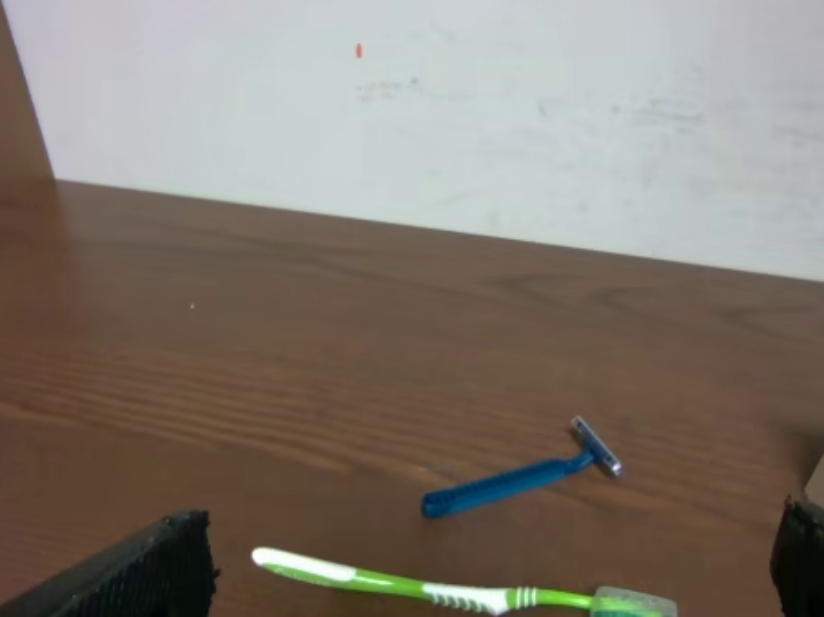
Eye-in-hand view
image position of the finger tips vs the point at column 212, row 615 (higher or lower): Higher
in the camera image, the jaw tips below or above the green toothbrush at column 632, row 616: Above
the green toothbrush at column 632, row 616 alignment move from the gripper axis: Right 6.7 cm, down 15.1 cm
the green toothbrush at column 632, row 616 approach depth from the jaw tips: 10.2 cm
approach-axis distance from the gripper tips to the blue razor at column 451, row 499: 16.5 cm
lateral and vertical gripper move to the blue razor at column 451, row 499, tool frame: Left 1.4 cm, down 14.3 cm
